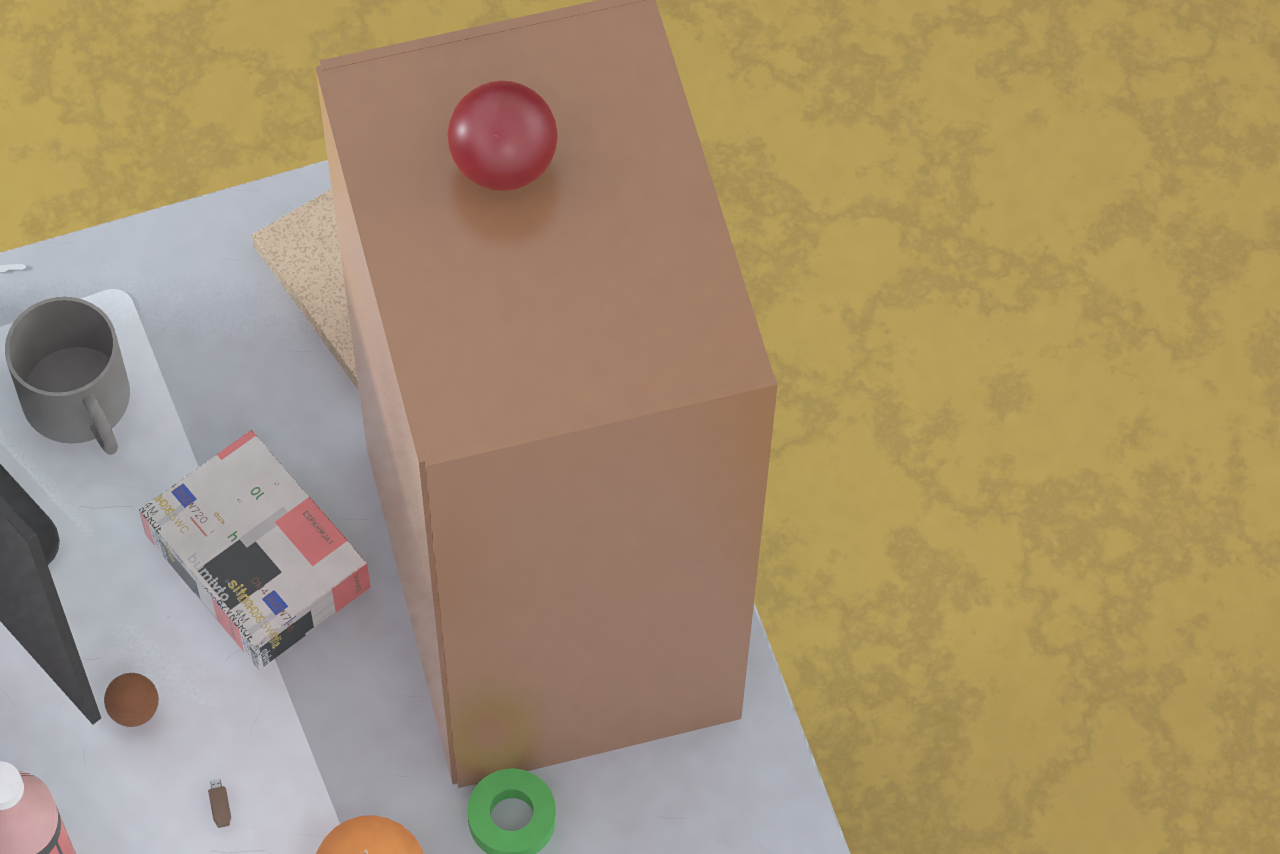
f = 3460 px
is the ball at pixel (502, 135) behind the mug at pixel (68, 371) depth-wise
No
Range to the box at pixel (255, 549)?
Roughly 2.56 m
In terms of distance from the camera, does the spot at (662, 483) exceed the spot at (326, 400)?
No
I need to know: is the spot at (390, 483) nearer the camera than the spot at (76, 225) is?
Yes
